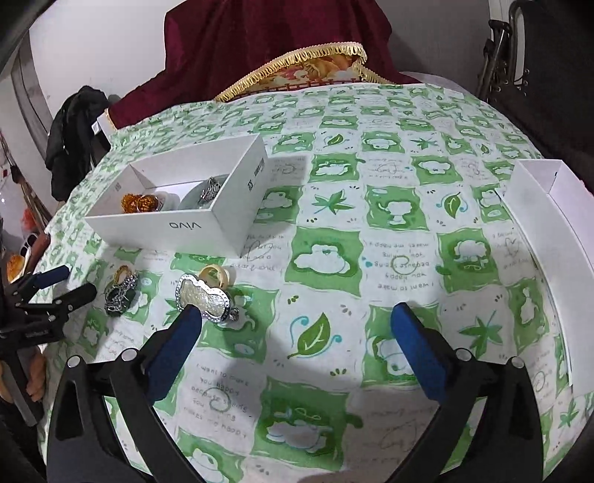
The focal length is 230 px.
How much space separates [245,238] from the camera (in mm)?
159

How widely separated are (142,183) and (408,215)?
0.297 metres

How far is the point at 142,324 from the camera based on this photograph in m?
0.128

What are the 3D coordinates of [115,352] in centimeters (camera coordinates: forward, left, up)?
(11.5, 13.4, -8.2)

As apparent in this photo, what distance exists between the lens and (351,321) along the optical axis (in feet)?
0.365

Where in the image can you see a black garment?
(71,138)

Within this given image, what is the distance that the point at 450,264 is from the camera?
0.379ft

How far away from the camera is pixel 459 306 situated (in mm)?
100

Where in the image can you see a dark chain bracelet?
(119,297)

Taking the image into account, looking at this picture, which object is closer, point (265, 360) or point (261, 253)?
point (265, 360)

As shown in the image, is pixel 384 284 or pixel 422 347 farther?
pixel 384 284

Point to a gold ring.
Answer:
(123, 273)

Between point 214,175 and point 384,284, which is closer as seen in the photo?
point 384,284

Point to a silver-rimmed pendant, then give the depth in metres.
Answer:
(204, 297), 0.129 metres

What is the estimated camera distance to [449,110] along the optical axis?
0.252 metres

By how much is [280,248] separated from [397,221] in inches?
3.19

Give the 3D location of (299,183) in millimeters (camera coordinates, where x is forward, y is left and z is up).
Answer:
(187, -3, 50)

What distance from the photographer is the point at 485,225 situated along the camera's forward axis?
12.4cm

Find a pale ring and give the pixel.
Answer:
[215, 277]

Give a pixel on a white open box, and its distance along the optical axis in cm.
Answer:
(178, 227), 13.4 cm

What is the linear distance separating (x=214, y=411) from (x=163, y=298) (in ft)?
0.286

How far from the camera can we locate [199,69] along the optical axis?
351 millimetres

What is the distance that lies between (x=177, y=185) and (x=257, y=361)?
0.685 feet
